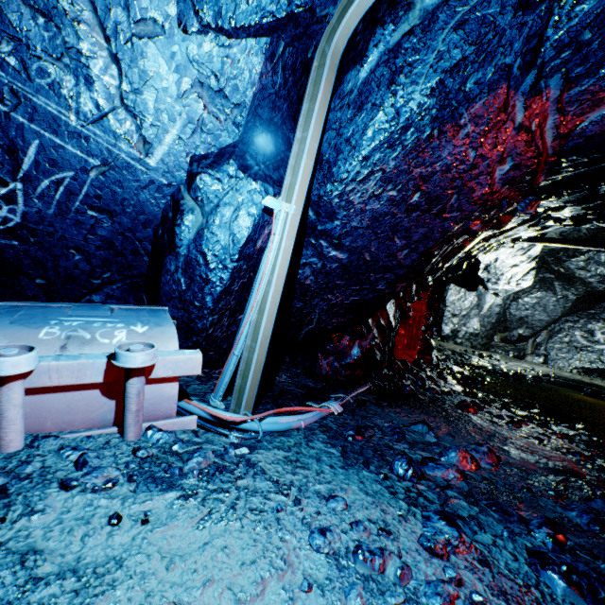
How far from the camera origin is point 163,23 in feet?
7.43

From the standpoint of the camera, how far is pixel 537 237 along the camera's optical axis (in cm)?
720

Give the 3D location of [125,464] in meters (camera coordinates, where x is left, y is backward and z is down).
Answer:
(1.10, -1.87, 1.00)

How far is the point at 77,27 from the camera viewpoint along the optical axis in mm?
2145

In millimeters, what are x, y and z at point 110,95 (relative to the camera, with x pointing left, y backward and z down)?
(1564, -2459, -1679)

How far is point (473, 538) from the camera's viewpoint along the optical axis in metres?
1.78

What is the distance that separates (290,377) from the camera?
174 inches

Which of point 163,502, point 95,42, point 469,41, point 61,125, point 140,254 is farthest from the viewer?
point 140,254

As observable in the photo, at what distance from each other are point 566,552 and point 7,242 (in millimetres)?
4950

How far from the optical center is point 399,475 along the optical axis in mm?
2291

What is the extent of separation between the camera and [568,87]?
2.29 m

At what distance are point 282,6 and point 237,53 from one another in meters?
0.47

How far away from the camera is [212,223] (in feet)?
9.78

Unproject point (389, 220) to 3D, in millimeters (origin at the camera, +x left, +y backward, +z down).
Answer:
(-890, -3080, -833)

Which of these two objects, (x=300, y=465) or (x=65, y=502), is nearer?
(x=65, y=502)

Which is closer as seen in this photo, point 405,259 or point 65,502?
point 65,502

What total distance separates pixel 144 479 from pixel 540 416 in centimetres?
647

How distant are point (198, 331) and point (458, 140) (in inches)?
120

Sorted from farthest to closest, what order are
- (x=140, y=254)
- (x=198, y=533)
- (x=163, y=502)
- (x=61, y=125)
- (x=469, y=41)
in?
(x=140, y=254), (x=61, y=125), (x=469, y=41), (x=163, y=502), (x=198, y=533)

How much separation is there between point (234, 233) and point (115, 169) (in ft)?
3.88

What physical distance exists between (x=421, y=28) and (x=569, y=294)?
16333mm

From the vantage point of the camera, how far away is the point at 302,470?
2.15 m

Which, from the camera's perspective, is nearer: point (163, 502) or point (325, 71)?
point (163, 502)
